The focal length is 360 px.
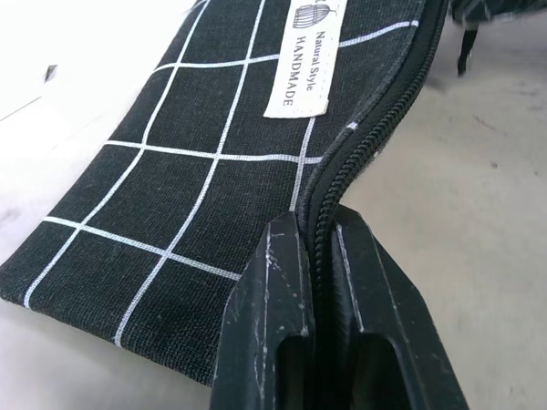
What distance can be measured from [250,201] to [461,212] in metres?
0.076

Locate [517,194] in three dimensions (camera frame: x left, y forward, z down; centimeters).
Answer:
(-9.0, 13.0, -0.4)

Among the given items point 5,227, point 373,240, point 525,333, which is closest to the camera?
point 373,240

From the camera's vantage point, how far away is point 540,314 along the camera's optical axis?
0.106 m

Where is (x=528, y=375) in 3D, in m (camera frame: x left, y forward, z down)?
(-0.070, 0.097, 0.047)

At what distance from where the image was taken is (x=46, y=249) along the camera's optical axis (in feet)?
0.438

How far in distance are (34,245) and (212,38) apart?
0.394ft

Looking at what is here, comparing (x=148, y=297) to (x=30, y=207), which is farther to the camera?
(x=30, y=207)

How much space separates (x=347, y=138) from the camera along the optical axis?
0.283 feet

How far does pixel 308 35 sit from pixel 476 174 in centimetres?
8.4

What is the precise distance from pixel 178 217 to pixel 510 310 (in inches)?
4.35

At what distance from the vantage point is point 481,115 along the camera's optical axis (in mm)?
155

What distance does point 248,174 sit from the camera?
0.126m

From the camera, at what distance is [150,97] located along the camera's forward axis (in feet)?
0.565

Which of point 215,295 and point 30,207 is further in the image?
point 30,207

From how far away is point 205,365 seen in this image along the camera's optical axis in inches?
3.83

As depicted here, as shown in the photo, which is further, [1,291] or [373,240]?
[1,291]

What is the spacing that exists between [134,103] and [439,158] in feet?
0.471

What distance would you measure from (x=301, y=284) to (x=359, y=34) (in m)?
0.097

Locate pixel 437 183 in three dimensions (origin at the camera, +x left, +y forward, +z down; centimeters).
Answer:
(-6.3, 13.7, -0.8)

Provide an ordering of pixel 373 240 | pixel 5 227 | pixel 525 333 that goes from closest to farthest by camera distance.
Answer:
pixel 373 240, pixel 525 333, pixel 5 227

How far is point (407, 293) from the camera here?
0.206 ft

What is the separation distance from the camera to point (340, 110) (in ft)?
0.379
